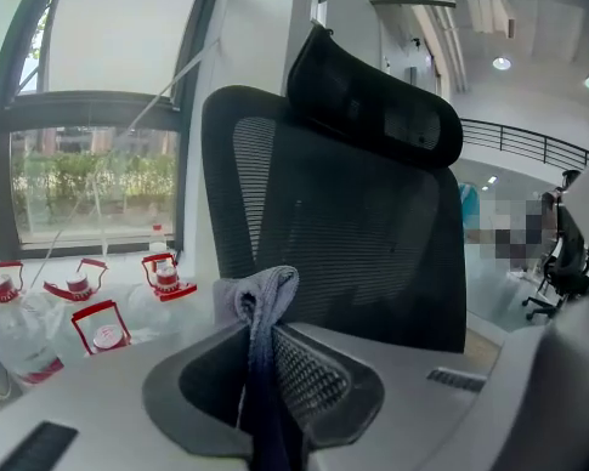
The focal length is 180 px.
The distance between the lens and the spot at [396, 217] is 325 millimeters.
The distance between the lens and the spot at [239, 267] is 194 millimeters.
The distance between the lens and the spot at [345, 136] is 255 millimeters.
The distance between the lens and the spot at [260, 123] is 210 millimeters.
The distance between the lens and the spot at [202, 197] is 603 millimeters.
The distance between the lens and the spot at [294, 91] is 183 millimeters.
